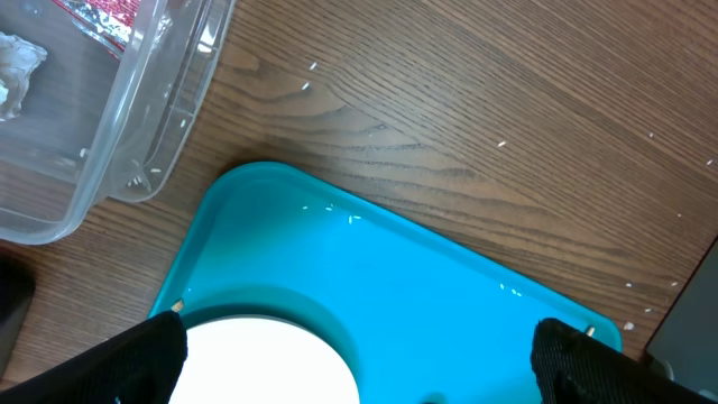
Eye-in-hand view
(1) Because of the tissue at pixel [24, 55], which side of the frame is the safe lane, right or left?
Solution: Right
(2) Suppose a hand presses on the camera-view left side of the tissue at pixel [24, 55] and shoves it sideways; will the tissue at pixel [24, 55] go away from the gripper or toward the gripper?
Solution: Toward the gripper
